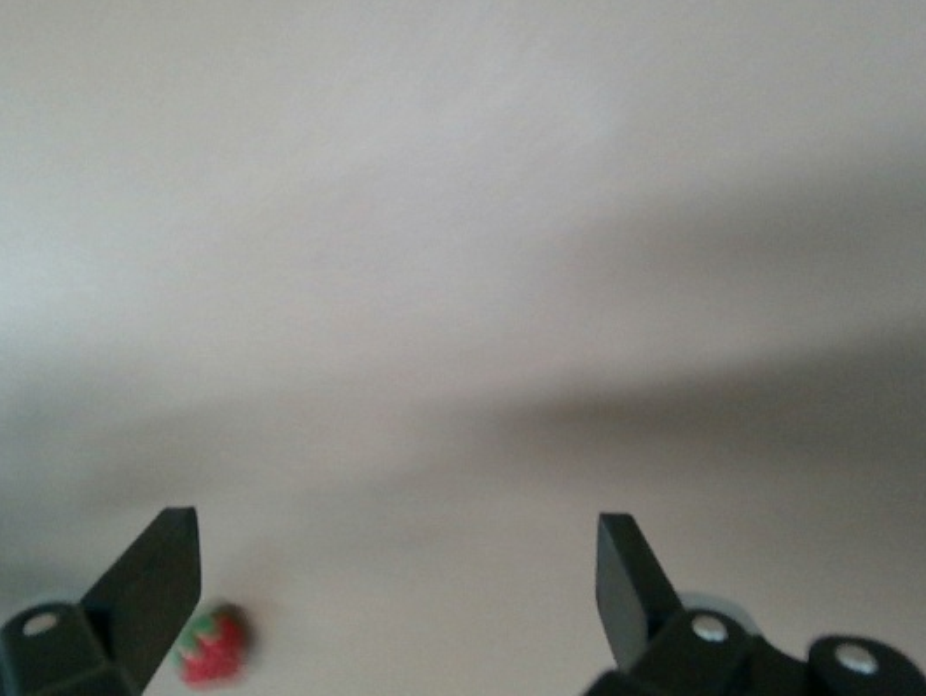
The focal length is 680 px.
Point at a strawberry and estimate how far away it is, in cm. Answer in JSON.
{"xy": [212, 644], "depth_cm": 32.8}
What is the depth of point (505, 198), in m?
0.26
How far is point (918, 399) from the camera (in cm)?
23.5
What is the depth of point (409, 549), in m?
0.30
